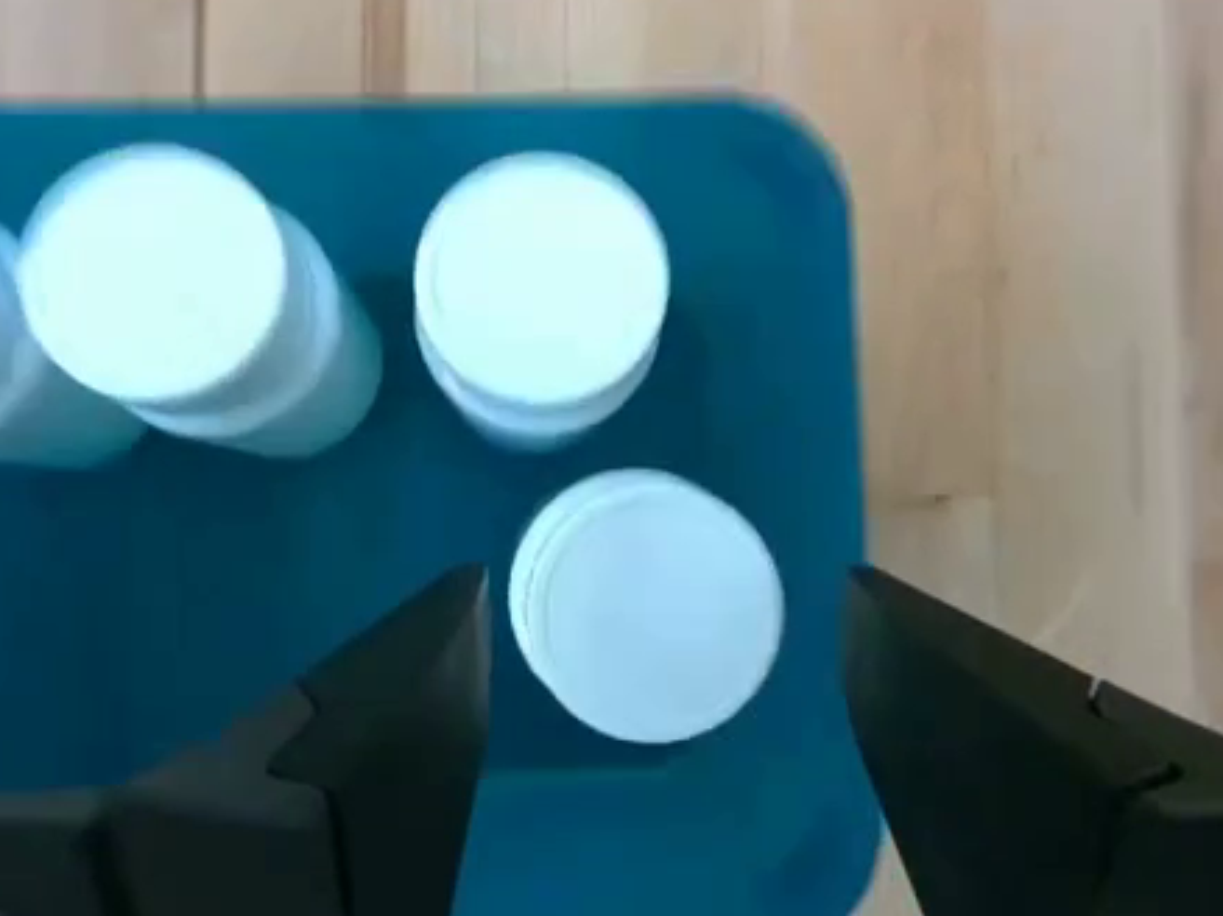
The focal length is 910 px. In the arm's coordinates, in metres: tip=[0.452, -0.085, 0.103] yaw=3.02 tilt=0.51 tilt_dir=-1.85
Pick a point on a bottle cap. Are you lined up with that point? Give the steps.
Bottle cap: at (649, 607)
Going straight down, the gripper lands at: (650, 603)
Offset right in the image ≈ 0.000 m
Offset up in the image ≈ -0.001 m
Image right, in the arm's axes = (cos(yaw), sin(yaw)) = (cos(3.02), sin(3.02)) = (-0.993, 0.121)
Image up, in the arm's axes = (-sin(yaw), cos(yaw)) = (-0.121, -0.993)
Move = offset right × image right + offset up × image up = 0.000 × (-0.993, 0.121) + (-0.001) × (-0.121, -0.993) = (0.000, 0.001) m
Target = tip + move = (0.452, -0.085) + (0.000, 0.001) = (0.452, -0.084) m
Length of the move = √(0.000² + 0.001²) = 0.001 m
Lined up (within 0.02 m)? 0.001 < 0.02, so yes
